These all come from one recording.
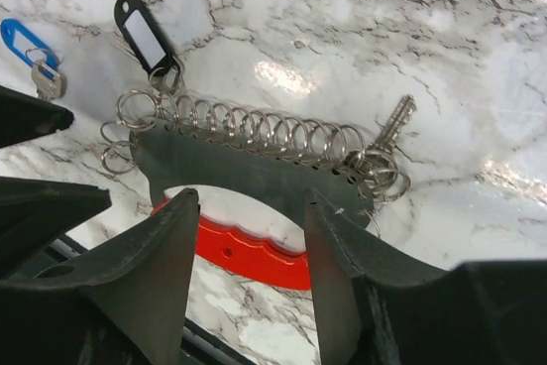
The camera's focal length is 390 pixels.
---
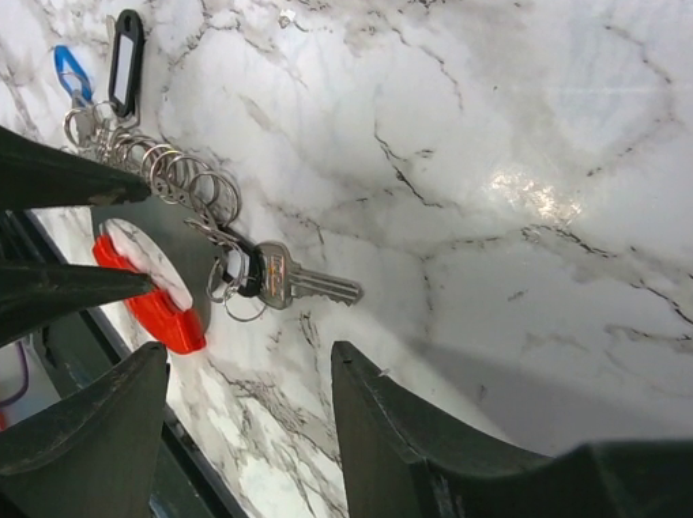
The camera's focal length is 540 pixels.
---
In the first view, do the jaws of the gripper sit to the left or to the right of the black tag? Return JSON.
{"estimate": "right"}
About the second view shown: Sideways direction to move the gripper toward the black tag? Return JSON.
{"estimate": "left"}
